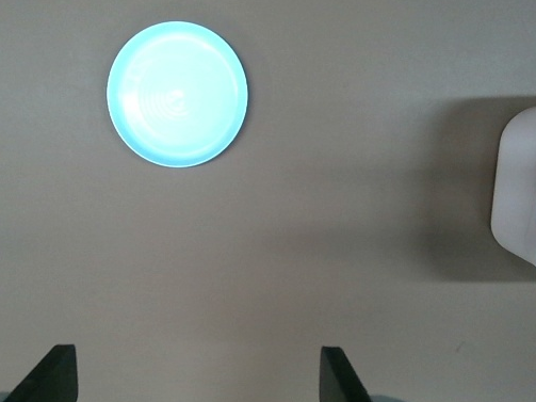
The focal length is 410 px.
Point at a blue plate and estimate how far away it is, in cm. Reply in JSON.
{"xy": [176, 83], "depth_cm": 54.7}
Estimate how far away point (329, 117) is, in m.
0.555
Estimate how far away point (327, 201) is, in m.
0.577
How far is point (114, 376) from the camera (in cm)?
64.4
